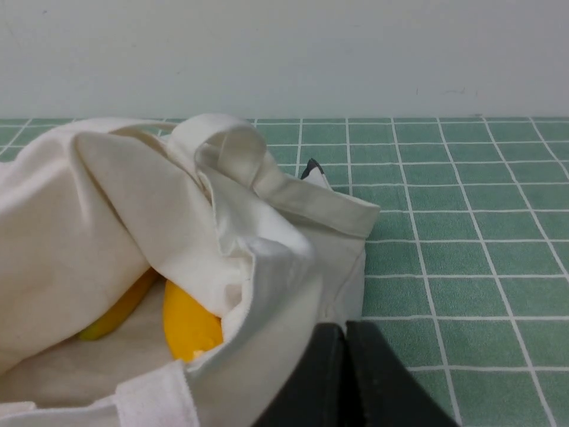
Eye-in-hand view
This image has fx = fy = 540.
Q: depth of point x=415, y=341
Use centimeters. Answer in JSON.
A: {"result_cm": 33.5}
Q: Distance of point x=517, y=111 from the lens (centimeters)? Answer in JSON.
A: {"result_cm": 59.1}
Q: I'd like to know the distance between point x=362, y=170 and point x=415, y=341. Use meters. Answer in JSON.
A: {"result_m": 0.210}
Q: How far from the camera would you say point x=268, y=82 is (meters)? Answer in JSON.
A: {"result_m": 0.582}
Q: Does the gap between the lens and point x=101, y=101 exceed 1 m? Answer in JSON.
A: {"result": false}
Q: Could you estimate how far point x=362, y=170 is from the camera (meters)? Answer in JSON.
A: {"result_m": 0.506}
